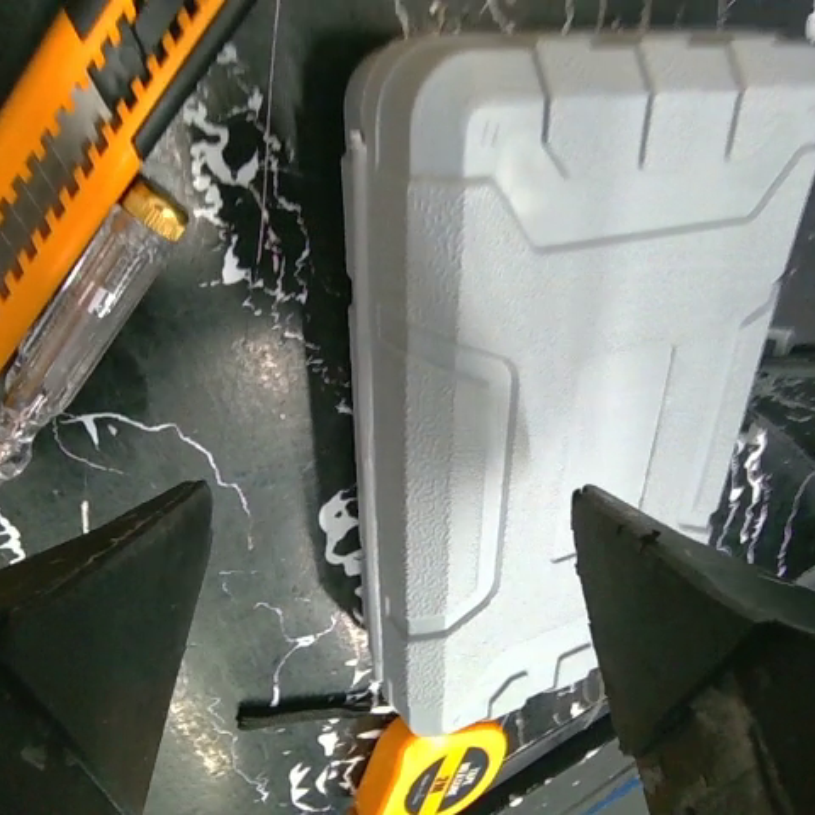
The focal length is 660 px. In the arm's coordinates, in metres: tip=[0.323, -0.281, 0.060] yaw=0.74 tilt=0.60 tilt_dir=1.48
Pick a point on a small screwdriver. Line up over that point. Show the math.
Small screwdriver: pixel (112, 275)
Spot straight below the gripper: (311, 410)
Gap right in the image ≈ -0.047 m
Gap up in the image ≈ 0.047 m
Image right, in the arm's axes = (cos(yaw), sin(yaw)) = (cos(0.74), sin(0.74)) = (0.738, 0.674)
Image up, in the arm's axes = (-sin(yaw), cos(yaw)) = (-0.674, 0.738)
Move = gap right × image right + gap up × image up = -0.047 × (0.738, 0.674) + 0.047 × (-0.674, 0.738) = (-0.066, 0.003) m
Target = tip + move = (0.323, -0.281) + (-0.066, 0.003) = (0.257, -0.278) m
Distance to move = √((-0.066)² + 0.003²) = 0.066 m
Lined up before moving (within 0.02 m)? 0.066 ≥ 0.02, so no
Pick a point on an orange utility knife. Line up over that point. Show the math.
Orange utility knife: pixel (112, 72)
Spot straight below the gripper: (311, 410)
Gap right in the image ≈ -0.040 m
Gap up in the image ≈ 0.085 m
Image right, in the arm's axes = (cos(yaw), sin(yaw)) = (cos(0.74), sin(0.74)) = (0.738, 0.674)
Image up, in the arm's axes = (-sin(yaw), cos(yaw)) = (-0.674, 0.738)
Move = gap right × image right + gap up × image up = -0.040 × (0.738, 0.674) + 0.085 × (-0.674, 0.738) = (-0.087, 0.036) m
Target = tip + move = (0.323, -0.281) + (-0.087, 0.036) = (0.236, -0.245) m
Distance to move = √((-0.087)² + 0.036²) = 0.094 m
Lined up before moving (within 0.02 m)? 0.094 ≥ 0.02, so no
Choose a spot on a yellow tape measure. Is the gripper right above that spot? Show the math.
Yellow tape measure: pixel (418, 773)
Spot straight below the gripper: (311, 410)
Gap right in the image ≈ 0.030 m
Gap up in the image ≈ -0.161 m
Image right, in the arm's axes = (cos(yaw), sin(yaw)) = (cos(0.74), sin(0.74)) = (0.738, 0.674)
Image up, in the arm's axes = (-sin(yaw), cos(yaw)) = (-0.674, 0.738)
Move = gap right × image right + gap up × image up = 0.030 × (0.738, 0.674) + (-0.161) × (-0.674, 0.738) = (0.131, -0.099) m
Target = tip + move = (0.323, -0.281) + (0.131, -0.099) = (0.454, -0.380) m
Distance to move = √(0.131² + (-0.099)²) = 0.164 m
Lined up (within 0.02 m)? 0.164 ≥ 0.02, so no
